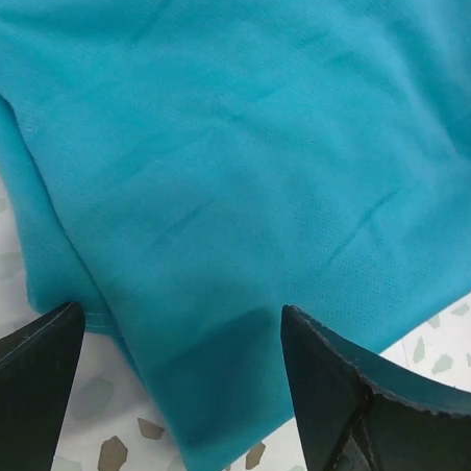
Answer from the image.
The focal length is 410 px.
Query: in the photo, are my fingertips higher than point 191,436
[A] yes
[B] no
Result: A
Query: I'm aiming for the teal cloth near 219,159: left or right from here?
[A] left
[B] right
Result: B
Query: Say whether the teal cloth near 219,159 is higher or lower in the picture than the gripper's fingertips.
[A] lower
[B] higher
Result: B
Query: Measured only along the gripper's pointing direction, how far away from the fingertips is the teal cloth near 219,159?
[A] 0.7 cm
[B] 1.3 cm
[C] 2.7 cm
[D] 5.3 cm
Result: D
